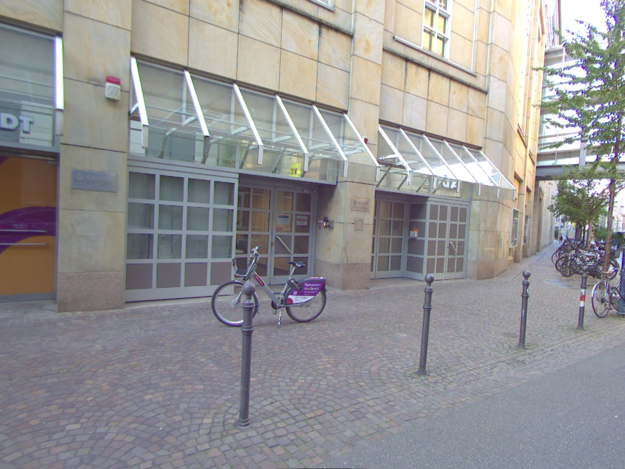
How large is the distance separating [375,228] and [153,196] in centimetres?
604

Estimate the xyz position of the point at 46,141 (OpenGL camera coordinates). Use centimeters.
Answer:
(-394, 133, -587)

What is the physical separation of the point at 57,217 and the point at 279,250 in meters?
4.47

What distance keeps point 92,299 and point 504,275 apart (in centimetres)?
1133

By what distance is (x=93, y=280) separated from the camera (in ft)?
19.5

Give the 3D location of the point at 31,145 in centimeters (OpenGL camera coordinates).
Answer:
(-405, 124, -572)

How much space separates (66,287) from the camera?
18.9ft

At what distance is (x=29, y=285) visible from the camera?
21.1 ft

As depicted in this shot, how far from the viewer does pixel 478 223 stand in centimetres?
1156

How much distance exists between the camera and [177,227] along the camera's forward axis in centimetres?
697

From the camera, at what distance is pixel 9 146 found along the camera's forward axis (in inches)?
237

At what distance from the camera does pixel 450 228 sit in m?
11.4

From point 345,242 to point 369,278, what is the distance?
2.22 m

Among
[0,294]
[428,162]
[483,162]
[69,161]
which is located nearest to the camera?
[69,161]

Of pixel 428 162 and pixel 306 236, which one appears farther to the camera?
pixel 428 162

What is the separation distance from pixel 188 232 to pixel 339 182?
3444 mm

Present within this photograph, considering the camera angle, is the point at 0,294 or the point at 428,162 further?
the point at 428,162

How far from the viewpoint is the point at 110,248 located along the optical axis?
606 cm

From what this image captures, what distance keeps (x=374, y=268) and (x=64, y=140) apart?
764 centimetres

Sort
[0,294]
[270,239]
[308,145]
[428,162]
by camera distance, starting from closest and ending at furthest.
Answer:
[0,294], [308,145], [270,239], [428,162]

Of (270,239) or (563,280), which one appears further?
(563,280)

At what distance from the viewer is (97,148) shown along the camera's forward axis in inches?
231

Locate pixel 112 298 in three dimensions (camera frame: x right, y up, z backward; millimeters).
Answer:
(-3091, -945, -6068)
